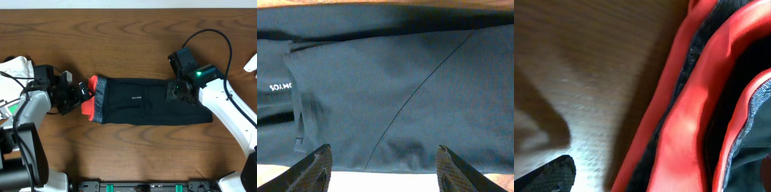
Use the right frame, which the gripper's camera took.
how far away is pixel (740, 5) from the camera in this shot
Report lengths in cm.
approximately 10 centimetres

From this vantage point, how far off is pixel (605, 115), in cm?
approximately 11 centimetres

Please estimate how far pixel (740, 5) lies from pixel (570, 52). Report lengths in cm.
approximately 9 centimetres

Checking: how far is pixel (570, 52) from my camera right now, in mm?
approximately 98 millimetres

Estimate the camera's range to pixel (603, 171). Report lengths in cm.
approximately 12 centimetres

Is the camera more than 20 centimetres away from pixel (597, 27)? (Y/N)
N

